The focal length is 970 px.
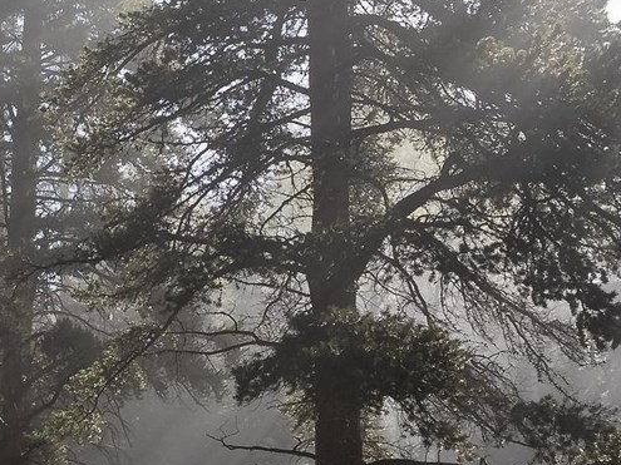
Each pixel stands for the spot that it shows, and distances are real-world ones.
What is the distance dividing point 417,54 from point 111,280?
6.25 m

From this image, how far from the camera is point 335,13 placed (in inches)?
597

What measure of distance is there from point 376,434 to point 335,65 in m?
5.77

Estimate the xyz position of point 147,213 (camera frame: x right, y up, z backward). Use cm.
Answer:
(-231, 28, -1381)

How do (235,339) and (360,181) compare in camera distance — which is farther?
(235,339)

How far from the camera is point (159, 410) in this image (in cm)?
4145

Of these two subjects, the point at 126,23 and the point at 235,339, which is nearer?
the point at 126,23

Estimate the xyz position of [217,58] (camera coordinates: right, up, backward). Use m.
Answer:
(-1.39, 2.52, -14.43)

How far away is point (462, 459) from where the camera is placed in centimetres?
1291

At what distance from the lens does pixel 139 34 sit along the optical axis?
14390mm

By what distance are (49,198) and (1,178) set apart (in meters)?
1.43

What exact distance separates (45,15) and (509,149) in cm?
1442

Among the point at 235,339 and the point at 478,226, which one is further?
the point at 235,339

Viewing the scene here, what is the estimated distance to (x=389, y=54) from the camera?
50.3 feet

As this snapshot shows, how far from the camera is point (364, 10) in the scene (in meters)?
15.9

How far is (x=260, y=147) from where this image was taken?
14661mm

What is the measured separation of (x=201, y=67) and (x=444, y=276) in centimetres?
446

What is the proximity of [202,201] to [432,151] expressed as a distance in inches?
134

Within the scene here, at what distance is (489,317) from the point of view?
16572 mm

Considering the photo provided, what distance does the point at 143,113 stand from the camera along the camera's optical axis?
583 inches

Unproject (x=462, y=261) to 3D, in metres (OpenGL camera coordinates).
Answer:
(1.90, -0.42, -14.08)
